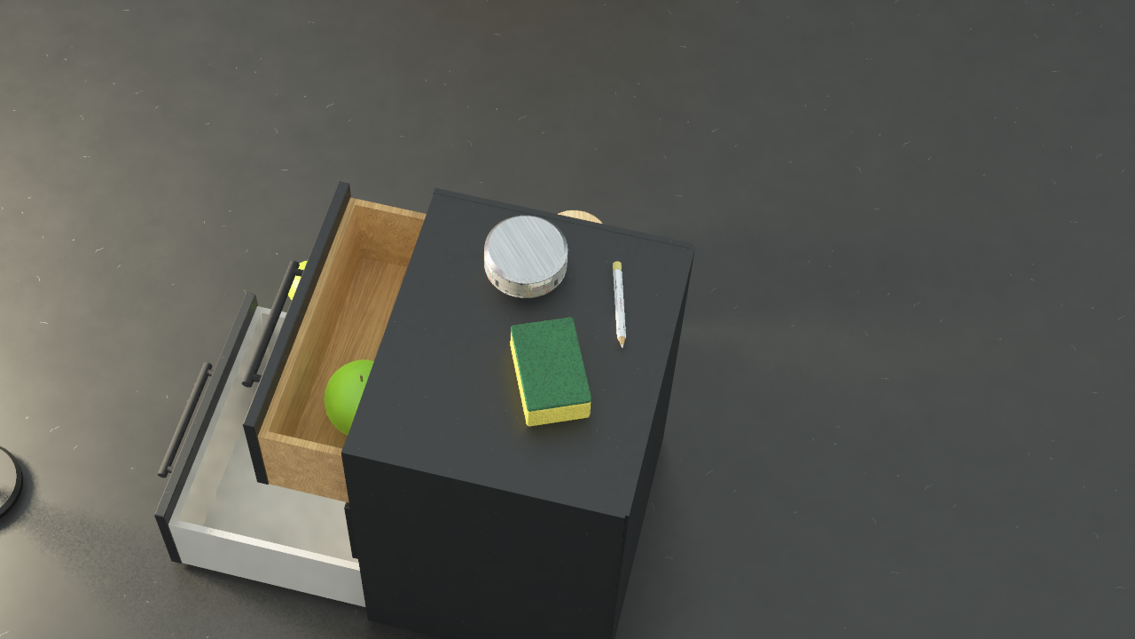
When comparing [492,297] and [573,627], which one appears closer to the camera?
[492,297]

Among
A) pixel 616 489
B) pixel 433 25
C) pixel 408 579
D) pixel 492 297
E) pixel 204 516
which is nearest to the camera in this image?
pixel 616 489

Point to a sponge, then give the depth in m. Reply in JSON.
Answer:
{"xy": [550, 372], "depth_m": 1.671}

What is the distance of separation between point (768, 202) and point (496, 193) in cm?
37.0

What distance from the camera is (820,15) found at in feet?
8.319

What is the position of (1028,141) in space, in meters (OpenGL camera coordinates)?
(0.646, 0.249, -2.420)

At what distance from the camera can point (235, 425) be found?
208.9cm

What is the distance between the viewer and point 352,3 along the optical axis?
251.7cm

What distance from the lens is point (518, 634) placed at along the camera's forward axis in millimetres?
1925

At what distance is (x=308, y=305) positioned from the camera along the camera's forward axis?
5.848ft

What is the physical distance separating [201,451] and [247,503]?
0.109 meters

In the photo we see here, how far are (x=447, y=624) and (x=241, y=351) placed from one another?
0.414 m

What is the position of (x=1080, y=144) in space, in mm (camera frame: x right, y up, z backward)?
(720, 246, -2421)

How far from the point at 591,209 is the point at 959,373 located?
532 millimetres

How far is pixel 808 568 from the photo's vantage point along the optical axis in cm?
205.5

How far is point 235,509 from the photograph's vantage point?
205.9 centimetres

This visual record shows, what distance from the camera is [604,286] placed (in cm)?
177.1
